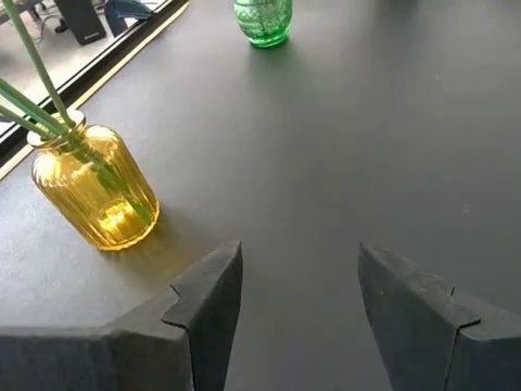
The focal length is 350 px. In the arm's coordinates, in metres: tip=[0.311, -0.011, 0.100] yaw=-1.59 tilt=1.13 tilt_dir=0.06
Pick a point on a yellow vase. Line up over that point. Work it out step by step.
Yellow vase: pixel (98, 189)
Spot straight below the gripper: (326, 382)
Gap right in the image ≈ -0.139 m
Gap up in the image ≈ 0.109 m
Image right, in the arm's axes = (cos(yaw), sin(yaw)) = (cos(-1.59), sin(-1.59)) = (-0.019, -1.000)
Image up, in the arm's axes = (-sin(yaw), cos(yaw)) = (1.000, -0.019)
Move = gap right × image right + gap up × image up = -0.139 × (-0.019, -1.000) + 0.109 × (1.000, -0.019) = (0.112, 0.137) m
New position = tip + move = (0.311, -0.011) + (0.112, 0.137) = (0.423, 0.126) m
Length of the move = √(0.112² + 0.137²) = 0.177 m
Lined up already (within 0.02 m)? 0.177 ≥ 0.02, so no
